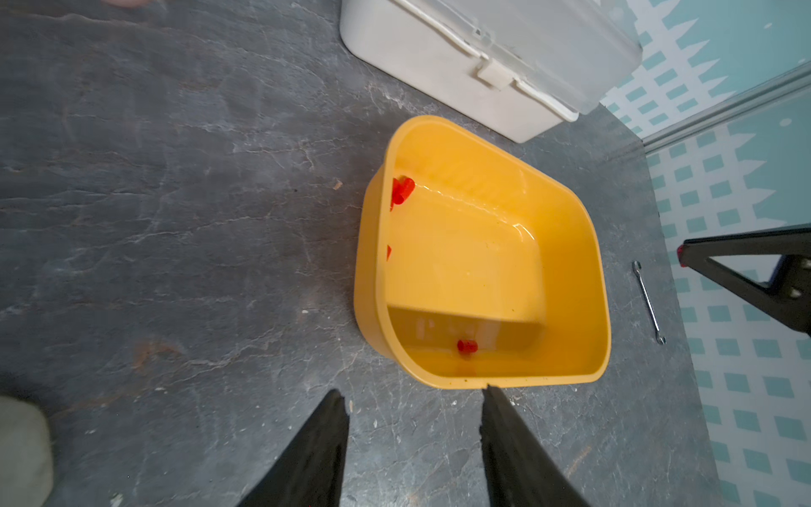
How far forward is the smooth yellow storage box at (491, 273), measured from the fingertips along where the gripper points? A rough figure will do. Reply in plain English.
Answer: Looks like 176 mm.
What direction, left or right, puts the gripper in line with the smooth yellow storage box at (491, 273)? Reply in plain English.
Answer: It's right for the smooth yellow storage box at (491, 273).
